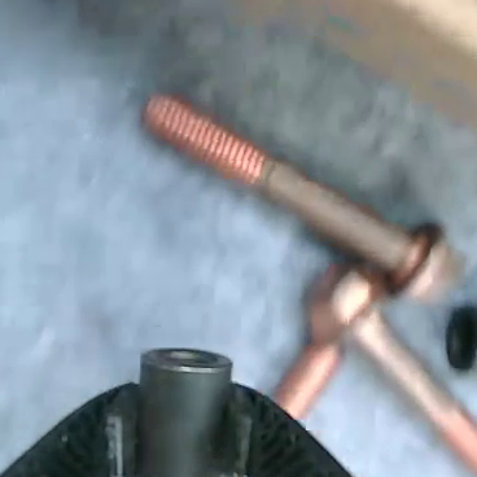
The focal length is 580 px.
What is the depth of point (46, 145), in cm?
12.7
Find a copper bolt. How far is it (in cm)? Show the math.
Location: (423, 266)
Edges: (147, 126), (456, 279)
Apparent size = √((456 - 147)² + (279 - 126)²) = 345 px
Actual size ≈ 7.2 cm
Distance from the camera = focal length × actual size / apparent size = 580 × 7.2 / 345 = 12.1 cm
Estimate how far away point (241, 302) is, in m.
0.138
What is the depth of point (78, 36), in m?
0.120
